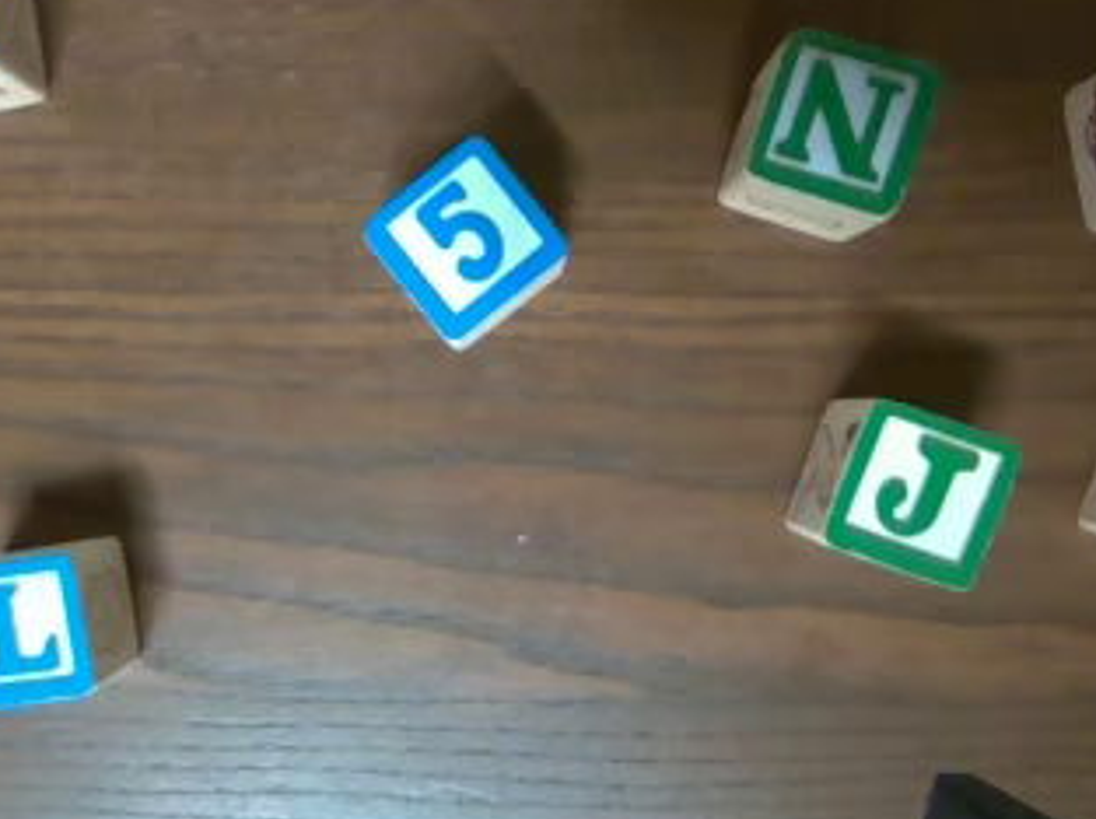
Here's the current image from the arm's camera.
Is the blue-framed cube at pixel <463, 236> too wide to fit between gripper fingers that open to 5 centimeters? (Y/N)
=> N
In the photo, is the green-edged cube at pixel <908, 477> right or left of the blue-framed cube at pixel <463, 236>?
=> right
The blue-framed cube at pixel <463, 236> is the goal: which vertical direction on screen gets the green-edged cube at pixel <908, 477> there?
=> up
